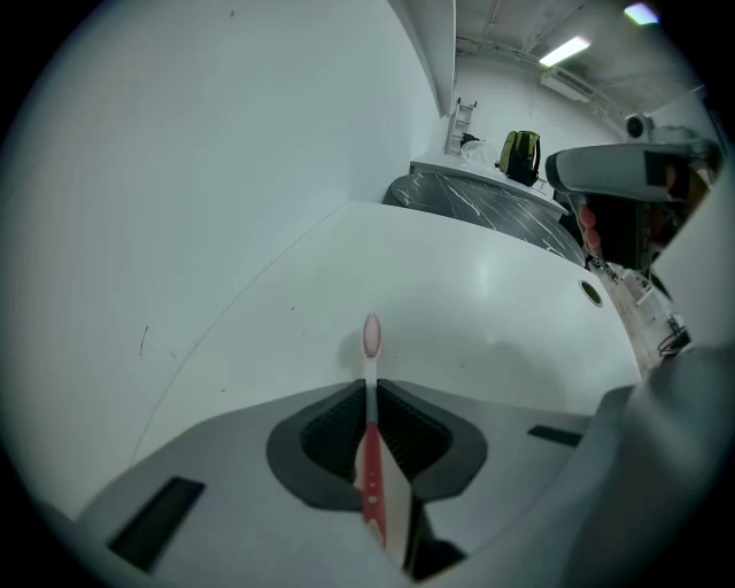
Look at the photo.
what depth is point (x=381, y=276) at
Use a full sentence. From the viewpoint of this photo, point (x=381, y=276) is 0.192 m away.
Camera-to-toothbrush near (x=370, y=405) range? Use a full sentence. From the viewpoint of this photo, the toothbrush near (x=370, y=405) is 0.097 m away.
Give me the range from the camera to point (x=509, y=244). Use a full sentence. As far as I can tell, point (x=509, y=244) is 0.254 m from the camera.
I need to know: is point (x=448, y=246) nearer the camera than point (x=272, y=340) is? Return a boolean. False
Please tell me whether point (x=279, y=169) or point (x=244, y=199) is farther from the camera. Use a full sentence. Between point (x=279, y=169) and point (x=244, y=199), the more distant from the lens is point (x=279, y=169).
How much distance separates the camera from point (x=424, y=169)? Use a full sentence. The depth of point (x=424, y=169) is 0.831 m.
